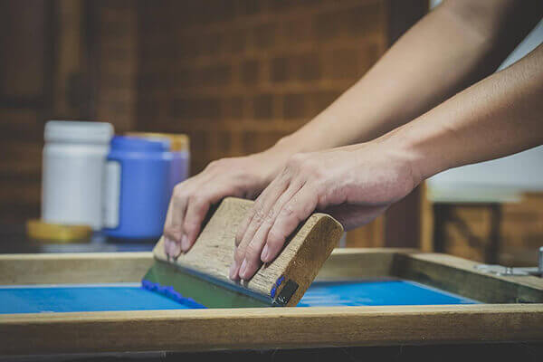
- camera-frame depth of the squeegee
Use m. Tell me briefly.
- 1.12m.
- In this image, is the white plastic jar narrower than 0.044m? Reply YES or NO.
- NO
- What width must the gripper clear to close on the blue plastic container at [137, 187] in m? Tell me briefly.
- Around 0.09m across.
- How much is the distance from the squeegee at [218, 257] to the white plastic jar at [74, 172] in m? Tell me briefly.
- About 0.54m, straight-line.
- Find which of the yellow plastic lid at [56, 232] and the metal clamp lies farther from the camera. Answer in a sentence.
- The farther one is the yellow plastic lid.
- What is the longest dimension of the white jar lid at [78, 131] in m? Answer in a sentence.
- I'd guess 0.10m.
